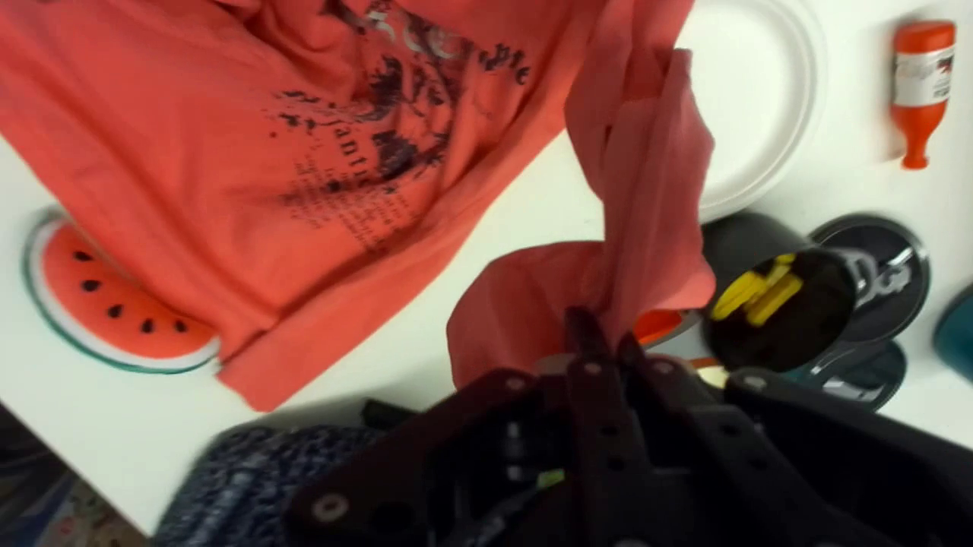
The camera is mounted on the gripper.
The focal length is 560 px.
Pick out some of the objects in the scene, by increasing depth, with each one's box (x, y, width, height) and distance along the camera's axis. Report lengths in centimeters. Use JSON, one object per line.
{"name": "watermelon slice coaster", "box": [22, 217, 198, 158], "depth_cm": 36.0}
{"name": "red sauce bottle", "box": [892, 21, 64, 148], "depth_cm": 38.2}
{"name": "white plate", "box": [677, 0, 149, 222], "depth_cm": 39.7}
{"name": "yellow plastic piece", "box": [746, 273, 57, 54], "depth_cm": 44.1}
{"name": "yellow plastic piece", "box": [766, 254, 30, 33], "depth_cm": 44.4}
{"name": "yellow plastic piece", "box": [711, 271, 55, 50], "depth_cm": 44.5}
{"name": "black mug", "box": [703, 213, 171, 164], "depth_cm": 44.5}
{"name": "dark blue knitted fabric", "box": [153, 425, 227, 122], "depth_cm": 47.4}
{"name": "black round lid", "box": [810, 214, 120, 130], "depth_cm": 49.7}
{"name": "black round lid", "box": [800, 342, 107, 68], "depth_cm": 53.0}

